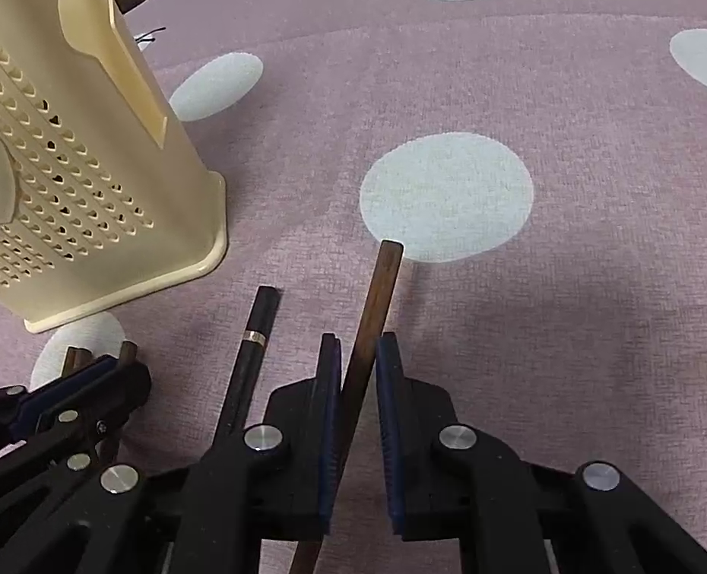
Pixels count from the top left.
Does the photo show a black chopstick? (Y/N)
Y
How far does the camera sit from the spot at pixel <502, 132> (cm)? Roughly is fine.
19 centimetres
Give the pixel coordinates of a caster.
caster not visible
